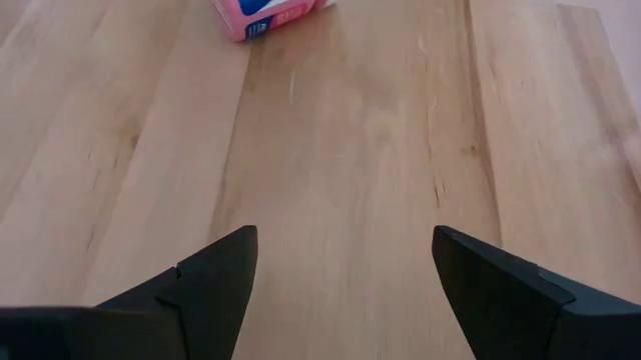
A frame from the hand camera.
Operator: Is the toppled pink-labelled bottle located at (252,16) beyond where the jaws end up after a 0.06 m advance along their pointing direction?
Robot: Yes
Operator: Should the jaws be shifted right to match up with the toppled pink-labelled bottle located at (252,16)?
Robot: No
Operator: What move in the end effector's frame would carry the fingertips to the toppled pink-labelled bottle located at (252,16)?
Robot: 0.046 m to the left, then 0.078 m up, then 0.101 m forward
